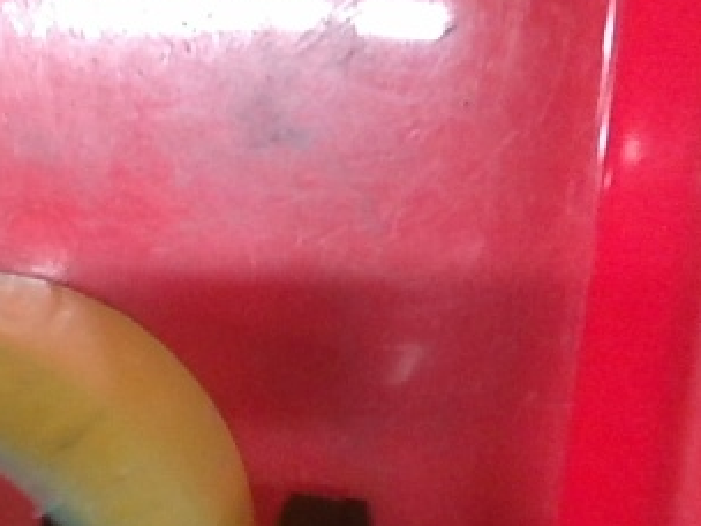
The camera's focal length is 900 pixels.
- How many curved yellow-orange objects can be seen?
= There is one curved yellow-orange object.
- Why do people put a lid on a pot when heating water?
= A lid keeps heat and steam in, so the water boils sooner.
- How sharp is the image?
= Rather blurry and grainy
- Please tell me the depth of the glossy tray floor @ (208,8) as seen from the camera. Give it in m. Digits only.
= 0.162
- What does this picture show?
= It shows a shiny, scuffed red surface with a raised red edge on the right, part of a curved yellow-orange object at the lower left, and a small dark shape at the bottom.
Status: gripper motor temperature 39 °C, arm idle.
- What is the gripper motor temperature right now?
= 39 °C
